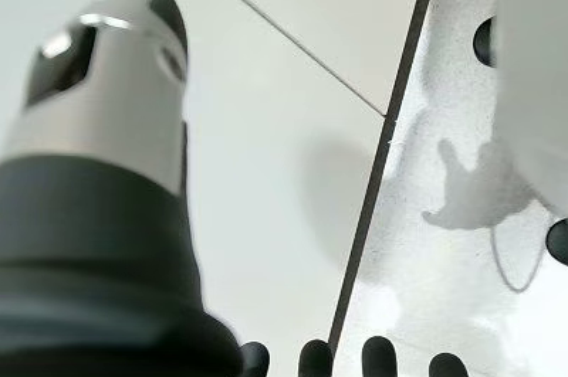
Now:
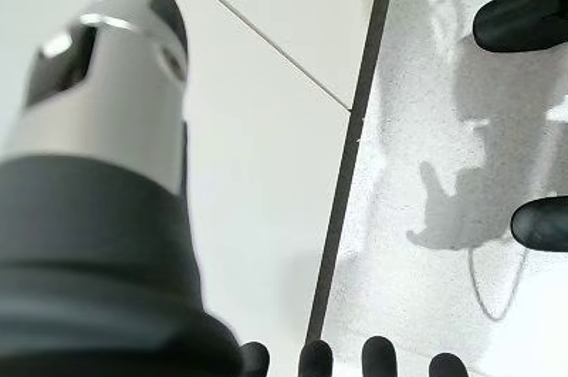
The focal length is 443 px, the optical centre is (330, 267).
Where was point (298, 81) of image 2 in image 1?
[335, 92]
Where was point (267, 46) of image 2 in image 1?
[308, 62]
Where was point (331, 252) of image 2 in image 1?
[357, 252]
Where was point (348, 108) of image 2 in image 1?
[382, 113]
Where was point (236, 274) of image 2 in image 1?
[267, 279]
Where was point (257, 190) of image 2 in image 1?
[291, 200]
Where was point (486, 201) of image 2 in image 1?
[513, 212]
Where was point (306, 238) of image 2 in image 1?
[333, 241]
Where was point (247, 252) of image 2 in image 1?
[278, 259]
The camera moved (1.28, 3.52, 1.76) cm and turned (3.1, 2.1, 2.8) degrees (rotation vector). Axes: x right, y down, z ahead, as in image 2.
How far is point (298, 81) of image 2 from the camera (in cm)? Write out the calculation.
Match in image 1: (335, 92)
Lens distortion: small
Without the rotation = (335, 92) rotated by (-3.1, -2.1, -2.8) degrees = (311, 119)
Shift in y = 119 - 81 = 38 px
Pixels from centre = 119 - 267 = -148 px
Depth = (focal length × move down - pixels from centre × move ahead) / shift = (443 × 3.52 - (-148) × 1.76) / 38 = (1559.36 - (-260.48)) / 38 = 1819.84 / 38 = 47.9 cm
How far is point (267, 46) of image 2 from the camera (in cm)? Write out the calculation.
Match in image 1: (308, 62)
Lens distortion: small
Without the rotation = (308, 62) rotated by (-3.1, -2.1, -2.8) degrees = (283, 92)
Shift in y = 92 - 46 = 46 px
Pixels from centre = 92 - 267 = -175 px
Depth = (focal length × move down - pixels from centre × move ahead) / shift = (443 × 3.52 - (-175) × 1.76) / 46 = (1559.36 - (-308)) / 46 = 1867.36 / 46 = 40.6 cm
